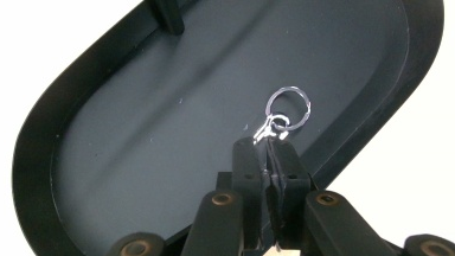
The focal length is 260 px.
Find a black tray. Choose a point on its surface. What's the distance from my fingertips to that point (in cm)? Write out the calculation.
Where the fingertips would meet: at (259, 157), depth ~ 11.2 cm
Black tray: at (139, 119), depth ~ 17.6 cm
Forward = object depth - fingertip depth = 17.6 - 11.2 = 6.4 cm
Right of the fingertips ~ -7.6 cm
Down from the fingertips ~ -2.2 cm
Distance = sqrt(forward**2 + right**2 + down**2) = sqrt(6.4**2 + (-7.6)**2 + (-2.2)**2) = 10.2 cm
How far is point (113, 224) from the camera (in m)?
0.167
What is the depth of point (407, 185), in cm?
18.1
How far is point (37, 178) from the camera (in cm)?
15.6
